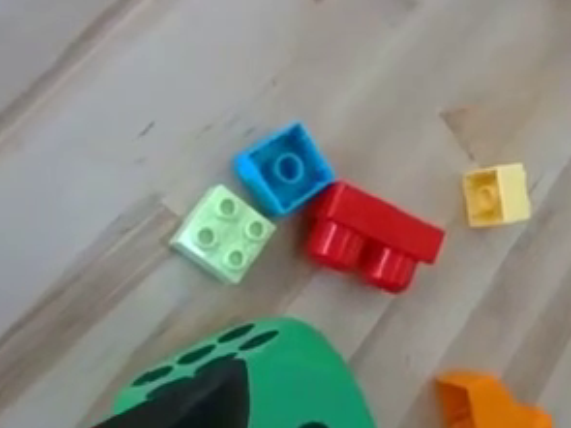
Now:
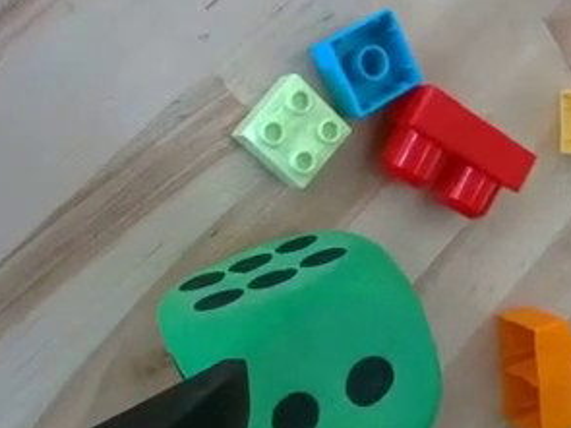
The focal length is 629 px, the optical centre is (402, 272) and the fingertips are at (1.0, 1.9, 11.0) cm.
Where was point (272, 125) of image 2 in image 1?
[205, 230]
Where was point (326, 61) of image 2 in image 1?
[247, 171]
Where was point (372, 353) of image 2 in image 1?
[311, 419]
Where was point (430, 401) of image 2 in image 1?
out of view
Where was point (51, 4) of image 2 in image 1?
[2, 145]
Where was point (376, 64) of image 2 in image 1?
[292, 169]
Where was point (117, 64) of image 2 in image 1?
[62, 193]
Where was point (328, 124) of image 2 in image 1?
[254, 225]
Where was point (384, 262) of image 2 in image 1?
[315, 339]
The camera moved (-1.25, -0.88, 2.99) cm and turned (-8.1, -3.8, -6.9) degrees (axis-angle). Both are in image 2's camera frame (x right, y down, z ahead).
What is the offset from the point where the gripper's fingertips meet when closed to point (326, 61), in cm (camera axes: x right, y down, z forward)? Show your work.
Match in image 1: (247, 171)
Lens distortion: small
Without the rotation = (247, 171) rotated by (8.1, 3.8, 6.9) degrees = (305, 63)
Shift in x = 305 - 326 = -21 px
Pixels from centre = 305 - 402 = -97 px
Depth = (focal length · move right - pixels from centre · move ahead) / shift = (629 · (-1.25) - (-97) · 2.99) / (-21) = (-786.25 - (-290.03)) / (-21) = -496.22 / (-21) = 23.6 cm
Right of the camera = (x - centre x) · depth / focal length = (326 - 402) · 23.6 / 629 = -2.9 cm
Down from the camera = (y - centre y) · depth / focal length = (61 - 272) · 23.6 / 629 = -7.9 cm
From the fingertips = (right, down, depth) - fingertips = (-2.9, -7.9, 23.6) - (1.0, 1.9, 11.0) = (-3.9, -9.8, 12.6) cm
If I closed now, would that point be between the fingertips? no
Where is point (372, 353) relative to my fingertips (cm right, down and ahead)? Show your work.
Match in image 1: (311, 419)
Lens distortion: small
Without the rotation = (311, 419) rotated by (8.1, 3.8, 6.9) degrees = (343, 318)
Shift in y = 318 - 353 = -35 px
Pixels from centre = 318 - 272 = 46 px
Depth = (focal length · move down - pixels from centre · move ahead) / shift = (629 · (-0.88) - 46 · 2.99) / (-35) = (-553.52 - 137.54) / (-35) = -691.06 / (-35) = 19.7 cm
Right of the camera = (x - centre x) · depth / focal length = (372 - 402) · 19.7 / 629 = -0.9 cm
Down from the camera = (y - centre y) · depth / focal length = (353 - 272) · 19.7 / 629 = 2.5 cm
From the fingertips = (right, down, depth) - fingertips = (-0.9, 2.5, 19.7) - (1.0, 1.9, 11.0) = (-1.9, 0.6, 8.7) cm
If I closed now, would that point be between the fingertips? no
